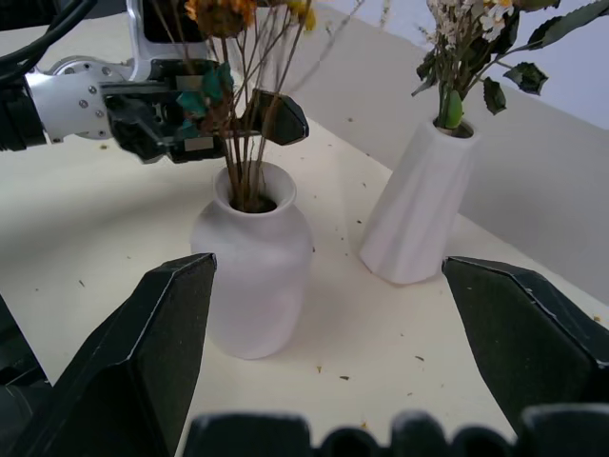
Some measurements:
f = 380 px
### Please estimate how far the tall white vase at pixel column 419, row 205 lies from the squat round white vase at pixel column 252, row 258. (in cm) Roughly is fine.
16 cm.

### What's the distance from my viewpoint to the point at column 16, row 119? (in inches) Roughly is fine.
10 in.

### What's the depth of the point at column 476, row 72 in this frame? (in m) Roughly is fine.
0.25 m.

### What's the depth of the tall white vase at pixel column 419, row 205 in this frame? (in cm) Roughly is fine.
30 cm.

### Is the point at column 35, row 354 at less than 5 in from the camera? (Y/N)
N.

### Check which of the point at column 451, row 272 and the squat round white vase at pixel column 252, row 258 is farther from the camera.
The squat round white vase at pixel column 252, row 258.

